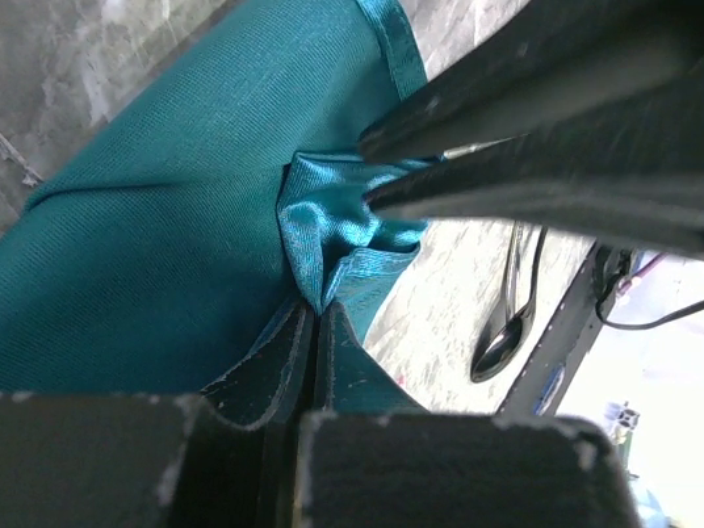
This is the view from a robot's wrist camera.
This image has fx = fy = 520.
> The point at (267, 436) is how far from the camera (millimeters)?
Approx. 48 mm
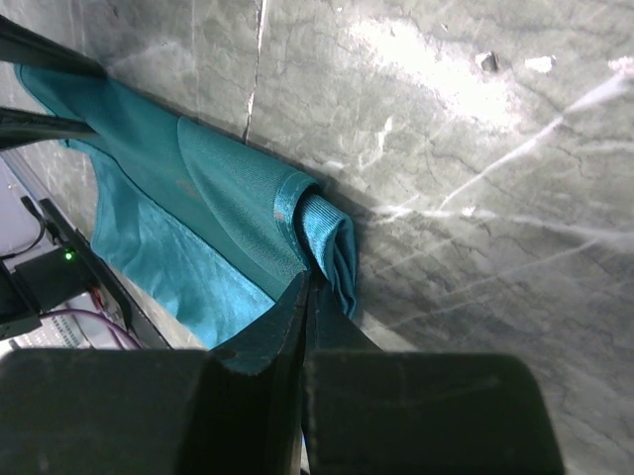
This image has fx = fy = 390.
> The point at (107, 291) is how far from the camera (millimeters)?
Approx. 430 mm
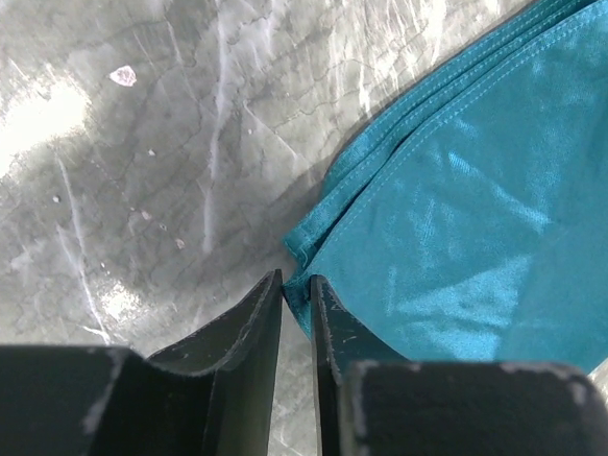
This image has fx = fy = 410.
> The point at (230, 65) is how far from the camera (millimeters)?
Approx. 141 mm
